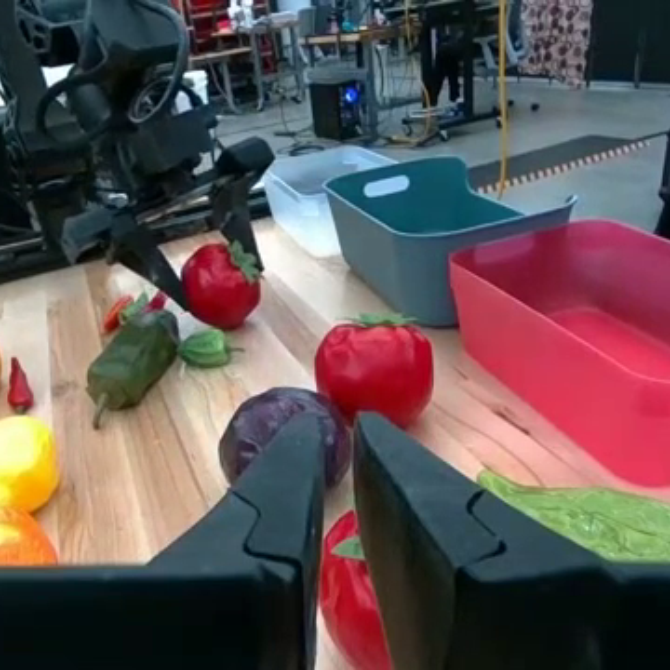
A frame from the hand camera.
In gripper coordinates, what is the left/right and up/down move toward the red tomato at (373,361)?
Right: 3.8 centimetres and down: 7.0 centimetres
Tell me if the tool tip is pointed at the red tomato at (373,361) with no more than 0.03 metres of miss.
No
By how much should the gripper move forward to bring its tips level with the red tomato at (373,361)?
~20.3 centimetres
